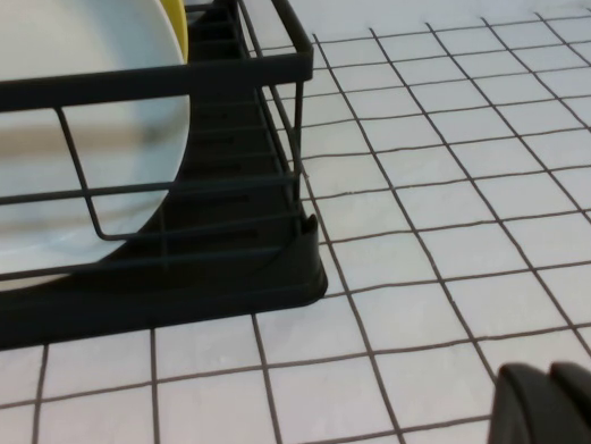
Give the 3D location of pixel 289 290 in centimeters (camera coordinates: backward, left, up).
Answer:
(-36.4, 0.3, -3.6)

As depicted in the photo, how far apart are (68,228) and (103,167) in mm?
39

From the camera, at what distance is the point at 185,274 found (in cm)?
35.9

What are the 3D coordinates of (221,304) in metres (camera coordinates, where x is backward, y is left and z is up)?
(-0.359, 0.039, -0.044)

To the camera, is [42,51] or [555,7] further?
[555,7]

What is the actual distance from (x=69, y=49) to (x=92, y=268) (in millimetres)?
108

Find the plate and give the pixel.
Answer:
(27,117)

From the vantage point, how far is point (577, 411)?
0.097 meters

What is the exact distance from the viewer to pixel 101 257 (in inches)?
14.04

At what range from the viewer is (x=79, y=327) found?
1.141ft

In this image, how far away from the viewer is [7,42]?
311 millimetres

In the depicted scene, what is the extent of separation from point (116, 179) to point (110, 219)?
0.023 metres

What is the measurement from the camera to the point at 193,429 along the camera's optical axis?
310 mm

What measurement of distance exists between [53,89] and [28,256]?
0.404 ft

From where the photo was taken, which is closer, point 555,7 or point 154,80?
point 154,80

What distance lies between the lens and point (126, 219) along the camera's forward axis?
1.176 feet

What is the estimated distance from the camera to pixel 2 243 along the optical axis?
0.349 meters
